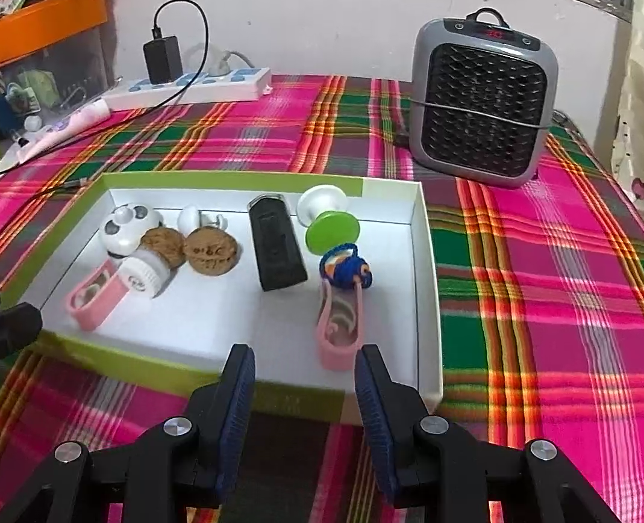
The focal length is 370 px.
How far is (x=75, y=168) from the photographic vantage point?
0.34 meters

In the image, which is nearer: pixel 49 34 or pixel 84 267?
pixel 84 267

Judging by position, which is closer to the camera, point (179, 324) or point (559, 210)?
point (179, 324)

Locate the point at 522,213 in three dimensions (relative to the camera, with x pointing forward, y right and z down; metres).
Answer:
(0.265, 0.160, -0.038)

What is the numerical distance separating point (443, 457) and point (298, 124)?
363 mm

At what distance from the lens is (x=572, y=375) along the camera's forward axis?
0.17 metres

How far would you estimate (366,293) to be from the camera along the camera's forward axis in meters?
0.21

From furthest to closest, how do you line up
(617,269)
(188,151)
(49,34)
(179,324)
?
1. (49,34)
2. (188,151)
3. (617,269)
4. (179,324)

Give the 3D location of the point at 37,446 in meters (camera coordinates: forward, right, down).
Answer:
(0.133, -0.147, 0.098)

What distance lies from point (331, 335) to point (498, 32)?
0.810ft

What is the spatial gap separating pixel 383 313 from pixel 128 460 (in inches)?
6.09

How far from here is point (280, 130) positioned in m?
0.36

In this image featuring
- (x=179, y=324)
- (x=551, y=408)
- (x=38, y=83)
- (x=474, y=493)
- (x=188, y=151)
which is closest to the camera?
(x=474, y=493)

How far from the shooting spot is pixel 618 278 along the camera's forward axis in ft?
0.71

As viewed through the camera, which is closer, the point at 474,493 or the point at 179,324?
the point at 474,493

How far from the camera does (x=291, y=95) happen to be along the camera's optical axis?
1.476ft

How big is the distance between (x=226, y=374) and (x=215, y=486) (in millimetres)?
36

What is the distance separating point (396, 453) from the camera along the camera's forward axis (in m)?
0.07

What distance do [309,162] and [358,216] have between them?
9.3 cm

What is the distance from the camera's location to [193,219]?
226mm

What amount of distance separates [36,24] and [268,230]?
1.734ft

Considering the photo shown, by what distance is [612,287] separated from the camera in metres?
0.21

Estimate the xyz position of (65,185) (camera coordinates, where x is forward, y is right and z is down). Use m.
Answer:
(0.299, -0.253, -0.076)
